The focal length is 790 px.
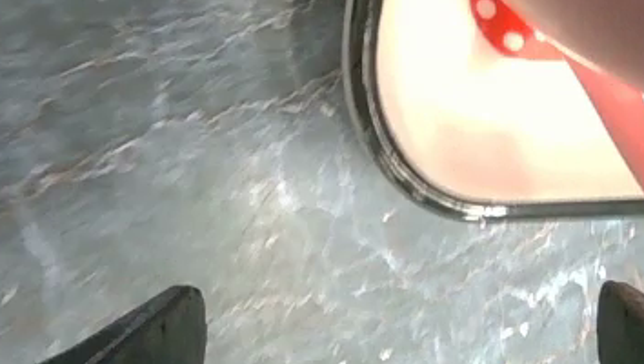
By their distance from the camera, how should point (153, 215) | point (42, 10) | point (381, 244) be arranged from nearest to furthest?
1. point (42, 10)
2. point (153, 215)
3. point (381, 244)

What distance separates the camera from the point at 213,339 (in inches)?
7.63

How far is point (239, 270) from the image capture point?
19.0cm

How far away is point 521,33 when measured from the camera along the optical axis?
0.628 ft

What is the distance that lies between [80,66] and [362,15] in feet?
0.19

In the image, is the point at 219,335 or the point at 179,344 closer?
the point at 179,344

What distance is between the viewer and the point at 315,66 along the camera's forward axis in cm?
17.9

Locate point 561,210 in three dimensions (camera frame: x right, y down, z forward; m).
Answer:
(0.063, 0.007, 0.202)

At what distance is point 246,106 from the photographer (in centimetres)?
17.6

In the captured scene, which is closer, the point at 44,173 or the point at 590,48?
the point at 590,48

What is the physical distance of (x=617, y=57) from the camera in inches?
5.04

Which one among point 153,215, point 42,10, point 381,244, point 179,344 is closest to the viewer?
point 179,344

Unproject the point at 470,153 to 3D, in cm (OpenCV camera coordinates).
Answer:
(3.8, -0.7, 20.0)

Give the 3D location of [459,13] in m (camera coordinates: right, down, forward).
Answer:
(0.032, -0.039, 0.183)

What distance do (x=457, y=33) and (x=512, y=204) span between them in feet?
0.15

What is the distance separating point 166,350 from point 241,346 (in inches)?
2.86

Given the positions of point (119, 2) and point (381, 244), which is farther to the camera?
point (381, 244)

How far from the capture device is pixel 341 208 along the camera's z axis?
19.5 centimetres

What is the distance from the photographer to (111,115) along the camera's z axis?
6.55 inches

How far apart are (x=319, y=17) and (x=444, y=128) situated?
4.3cm

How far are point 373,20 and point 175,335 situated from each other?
7.7 cm

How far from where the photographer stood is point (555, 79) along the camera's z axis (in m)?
0.20

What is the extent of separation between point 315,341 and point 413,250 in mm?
35
